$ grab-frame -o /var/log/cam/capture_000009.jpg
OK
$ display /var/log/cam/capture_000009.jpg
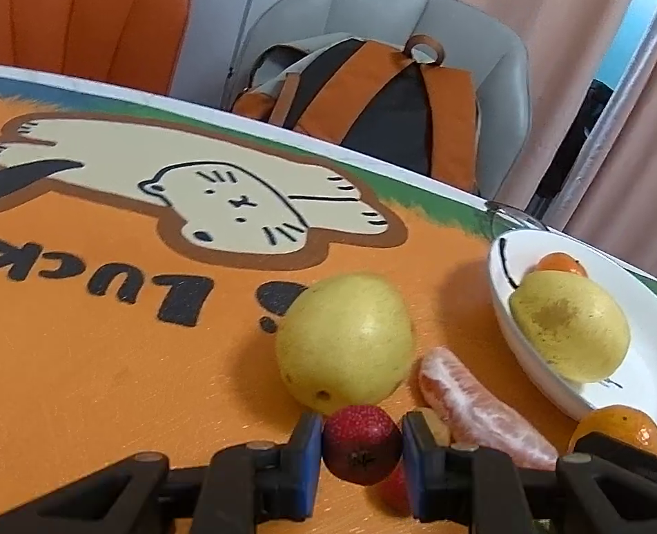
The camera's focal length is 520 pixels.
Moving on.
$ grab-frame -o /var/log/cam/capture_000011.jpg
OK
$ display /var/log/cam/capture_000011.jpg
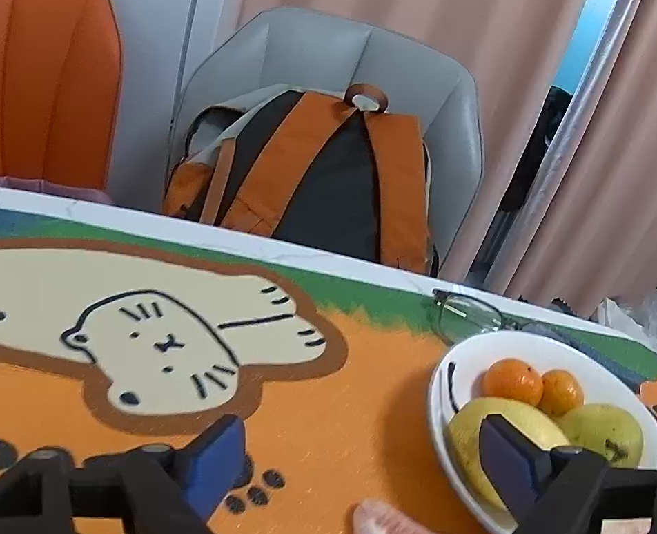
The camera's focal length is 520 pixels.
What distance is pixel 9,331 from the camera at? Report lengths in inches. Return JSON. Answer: {"answer_in": 11.7}
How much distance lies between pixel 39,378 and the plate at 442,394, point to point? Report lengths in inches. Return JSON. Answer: {"answer_in": 9.9}
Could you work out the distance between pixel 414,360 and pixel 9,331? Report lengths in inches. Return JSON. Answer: {"answer_in": 11.7}
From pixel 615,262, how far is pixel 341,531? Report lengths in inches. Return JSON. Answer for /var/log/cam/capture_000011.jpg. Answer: {"answer_in": 73.4}
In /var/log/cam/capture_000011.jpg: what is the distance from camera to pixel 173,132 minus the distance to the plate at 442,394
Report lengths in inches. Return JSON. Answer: {"answer_in": 17.1}
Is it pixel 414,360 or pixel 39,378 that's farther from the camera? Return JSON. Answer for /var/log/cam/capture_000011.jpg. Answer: {"answer": "pixel 414,360"}
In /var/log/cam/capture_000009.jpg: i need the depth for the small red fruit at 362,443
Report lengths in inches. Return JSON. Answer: {"answer_in": 4.9}
